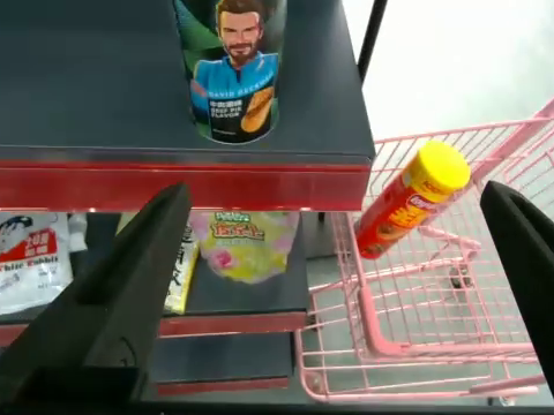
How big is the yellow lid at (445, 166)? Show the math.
Physical size ≈ 6.9 cm
Edges: (429, 140), (459, 189)
Size in the image = √((459 - 429)² + (189 - 140)²) = 57 px
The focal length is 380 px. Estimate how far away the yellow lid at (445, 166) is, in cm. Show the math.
Distance = focal length · physical size / size in the image = 380 · 6.9 / 57 = 46.0 cm
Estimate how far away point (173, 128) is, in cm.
27.3
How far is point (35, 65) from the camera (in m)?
0.298
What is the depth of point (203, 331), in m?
0.647
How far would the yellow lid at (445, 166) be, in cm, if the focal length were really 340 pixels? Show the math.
Distance = focal length · physical size / size in the image = 340 · 6.9 / 57 = 41.2 cm
